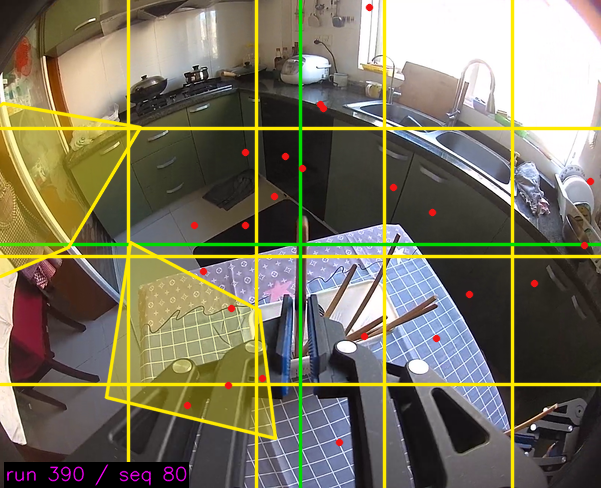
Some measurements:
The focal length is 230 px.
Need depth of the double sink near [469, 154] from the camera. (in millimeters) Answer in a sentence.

The double sink near [469, 154] sits about 793 mm away.

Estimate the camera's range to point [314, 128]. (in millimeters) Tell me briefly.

1023 mm from the camera.

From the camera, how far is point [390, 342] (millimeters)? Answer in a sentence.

It's 341 mm away.

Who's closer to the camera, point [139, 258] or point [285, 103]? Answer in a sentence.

Point [285, 103] is nearer the lens.

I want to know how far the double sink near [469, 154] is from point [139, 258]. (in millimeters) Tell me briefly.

Estimated: 2036 mm.

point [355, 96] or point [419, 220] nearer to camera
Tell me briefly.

Should be point [419, 220].

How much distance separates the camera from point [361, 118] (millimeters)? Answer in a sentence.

I'd say 797 mm.

